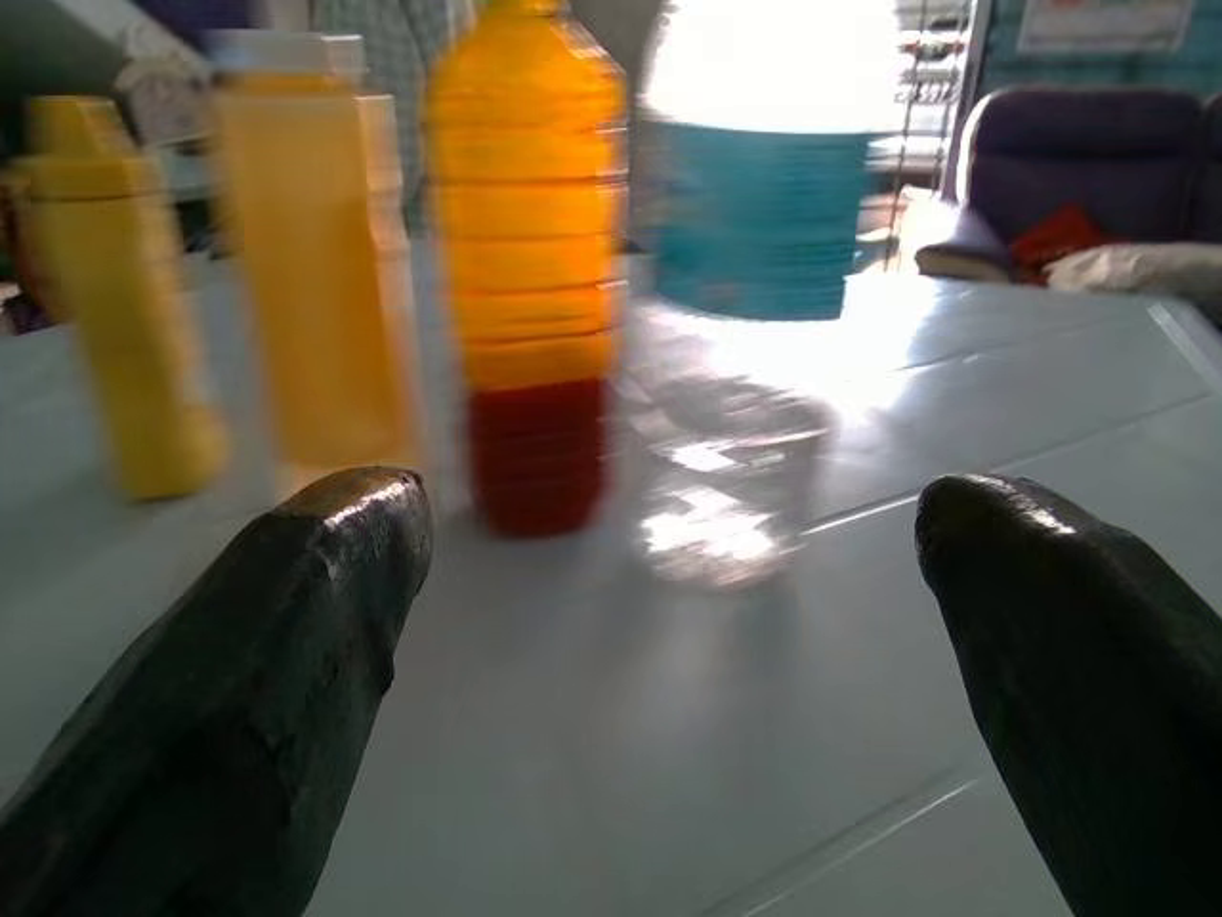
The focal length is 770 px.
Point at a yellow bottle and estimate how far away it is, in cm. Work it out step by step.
Location: (107, 239)
Edge pixels: (69, 98), (179, 494)
Span in pixels = sqrt((179 - 69)^2 + (494 - 98)^2) = 411 px
True span ≈ 14.1 cm
Distance from the camera = focal length * true span / span in pixels = 770 * 14.1 / 411 = 26.4 cm
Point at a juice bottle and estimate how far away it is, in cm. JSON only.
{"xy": [527, 96], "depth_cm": 21.3}
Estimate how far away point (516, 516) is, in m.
0.272
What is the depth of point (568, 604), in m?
0.241
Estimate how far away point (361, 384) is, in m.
0.254
